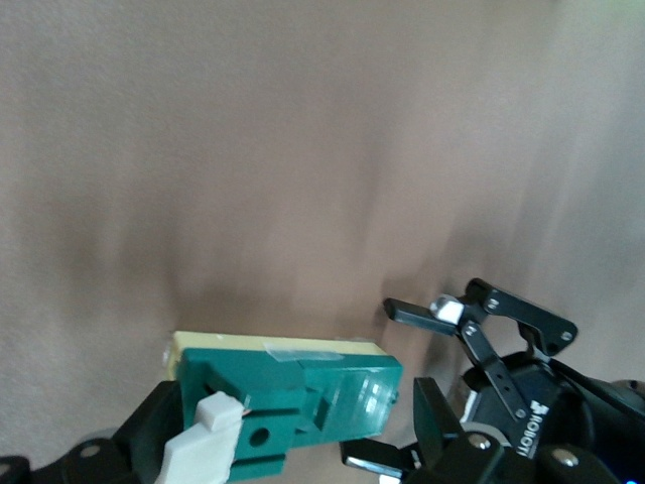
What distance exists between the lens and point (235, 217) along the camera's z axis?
177mm

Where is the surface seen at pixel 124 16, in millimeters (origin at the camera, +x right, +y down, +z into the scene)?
(-72, -81, 138)

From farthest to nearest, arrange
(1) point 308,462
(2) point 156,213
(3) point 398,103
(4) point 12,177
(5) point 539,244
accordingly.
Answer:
(5) point 539,244 > (1) point 308,462 > (3) point 398,103 > (2) point 156,213 > (4) point 12,177

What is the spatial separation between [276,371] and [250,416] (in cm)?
2.3

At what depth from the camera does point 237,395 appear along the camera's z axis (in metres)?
0.15

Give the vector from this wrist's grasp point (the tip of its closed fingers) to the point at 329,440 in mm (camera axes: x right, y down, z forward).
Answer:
(13, 39, 32)

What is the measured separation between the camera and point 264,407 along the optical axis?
0.504 ft

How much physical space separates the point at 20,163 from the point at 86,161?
0.02 meters

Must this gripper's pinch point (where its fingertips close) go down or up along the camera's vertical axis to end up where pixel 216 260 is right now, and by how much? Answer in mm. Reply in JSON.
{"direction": "up", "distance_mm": 52}

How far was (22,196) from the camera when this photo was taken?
0.14 meters

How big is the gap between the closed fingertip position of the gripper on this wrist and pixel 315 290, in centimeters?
5.7

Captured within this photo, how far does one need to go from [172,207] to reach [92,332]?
2.39 inches

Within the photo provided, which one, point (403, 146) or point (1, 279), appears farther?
point (403, 146)

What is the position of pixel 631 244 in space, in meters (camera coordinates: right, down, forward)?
(0.304, 0.001, 0.383)

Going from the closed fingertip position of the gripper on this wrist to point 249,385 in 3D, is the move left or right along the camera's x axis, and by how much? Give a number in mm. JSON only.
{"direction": "left", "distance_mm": 19}

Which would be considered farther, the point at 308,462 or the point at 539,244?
the point at 539,244

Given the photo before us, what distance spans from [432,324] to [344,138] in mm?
111

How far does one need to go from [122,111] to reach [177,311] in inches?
3.37

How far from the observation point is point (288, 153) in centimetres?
18.2

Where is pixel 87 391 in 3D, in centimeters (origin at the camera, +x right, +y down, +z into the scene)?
(-10.0, 6.3, 16.3)

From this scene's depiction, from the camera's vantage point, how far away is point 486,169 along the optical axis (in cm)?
25.2

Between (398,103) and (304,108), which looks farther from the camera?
(398,103)

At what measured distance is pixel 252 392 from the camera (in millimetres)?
150

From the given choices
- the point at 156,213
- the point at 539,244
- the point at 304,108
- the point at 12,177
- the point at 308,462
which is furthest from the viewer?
the point at 539,244

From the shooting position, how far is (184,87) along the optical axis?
15.3cm

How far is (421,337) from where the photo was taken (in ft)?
0.86

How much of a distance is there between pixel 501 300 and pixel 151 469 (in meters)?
0.18
